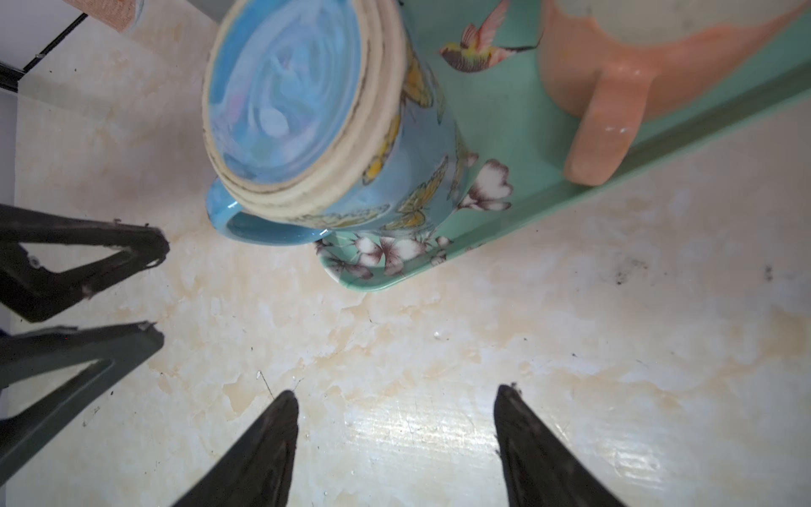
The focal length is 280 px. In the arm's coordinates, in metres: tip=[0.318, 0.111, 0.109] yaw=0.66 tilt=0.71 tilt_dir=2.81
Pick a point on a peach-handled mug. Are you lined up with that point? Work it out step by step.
Peach-handled mug: at (629, 57)
Spot straight below the gripper: (455, 342)
Error right in the image ≈ 0.080 m
Error up in the image ≈ 0.110 m
Image right, in the arm's axes = (cos(yaw), sin(yaw)) = (cos(0.66), sin(0.66)) = (0.790, 0.613)
Image up, in the arm's axes = (-sin(yaw), cos(yaw)) = (-0.613, 0.790)
Move = error right × image right + error up × image up = 0.080 × (0.790, 0.613) + 0.110 × (-0.613, 0.790) = (-0.004, 0.136) m
New position = tip + move = (0.318, 0.111) + (-0.004, 0.136) = (0.314, 0.247) m
Length of the move = √((-0.004)² + 0.136²) = 0.136 m
Lined up (within 0.02 m)? 0.136 ≥ 0.02, so no
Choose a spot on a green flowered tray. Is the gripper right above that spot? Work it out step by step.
Green flowered tray: at (516, 129)
Spot straight below the gripper: (455, 342)
Error right in the image ≈ 0.042 m
Error up in the image ≈ 0.119 m
Image right, in the arm's axes = (cos(yaw), sin(yaw)) = (cos(0.66), sin(0.66)) = (0.790, 0.613)
Image up, in the arm's axes = (-sin(yaw), cos(yaw)) = (-0.613, 0.790)
Move = error right × image right + error up × image up = 0.042 × (0.790, 0.613) + 0.119 × (-0.613, 0.790) = (-0.040, 0.120) m
New position = tip + move = (0.318, 0.111) + (-0.040, 0.120) = (0.278, 0.231) m
Length of the move = √((-0.040)² + 0.120²) = 0.126 m
Lined up (within 0.02 m)? 0.126 ≥ 0.02, so no
